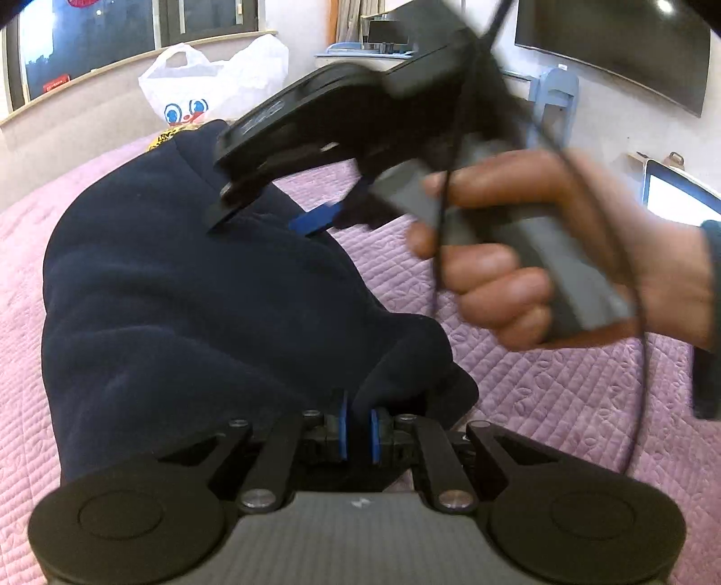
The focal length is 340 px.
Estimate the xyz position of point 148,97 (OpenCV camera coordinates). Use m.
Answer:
(-0.603, -0.614, 0.638)

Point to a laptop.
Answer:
(676, 198)

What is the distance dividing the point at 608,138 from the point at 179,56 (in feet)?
5.70

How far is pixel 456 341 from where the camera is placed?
25.8 centimetres

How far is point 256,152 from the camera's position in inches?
5.32

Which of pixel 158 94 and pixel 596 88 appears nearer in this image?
pixel 158 94

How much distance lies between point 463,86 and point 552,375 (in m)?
0.22

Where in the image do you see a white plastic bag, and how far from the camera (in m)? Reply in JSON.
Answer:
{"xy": [211, 85], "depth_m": 0.693}

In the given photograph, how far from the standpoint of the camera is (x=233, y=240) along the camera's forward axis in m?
0.18

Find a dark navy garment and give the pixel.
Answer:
(180, 293)

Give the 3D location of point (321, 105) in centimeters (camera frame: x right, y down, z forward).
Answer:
(-1.7, -8.5, 11.5)

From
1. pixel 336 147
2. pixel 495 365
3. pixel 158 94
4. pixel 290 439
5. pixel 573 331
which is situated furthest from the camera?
pixel 158 94

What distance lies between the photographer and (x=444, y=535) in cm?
4.8

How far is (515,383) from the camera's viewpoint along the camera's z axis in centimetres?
23.1

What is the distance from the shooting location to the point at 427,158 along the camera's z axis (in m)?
0.14

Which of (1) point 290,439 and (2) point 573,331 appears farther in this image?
(2) point 573,331

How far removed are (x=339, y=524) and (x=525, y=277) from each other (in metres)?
0.11

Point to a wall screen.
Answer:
(621, 45)

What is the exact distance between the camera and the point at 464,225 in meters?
0.13

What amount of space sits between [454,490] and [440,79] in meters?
0.14

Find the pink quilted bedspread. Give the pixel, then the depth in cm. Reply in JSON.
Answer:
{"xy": [563, 405], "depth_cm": 21.8}

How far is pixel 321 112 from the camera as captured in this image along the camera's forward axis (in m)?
0.12
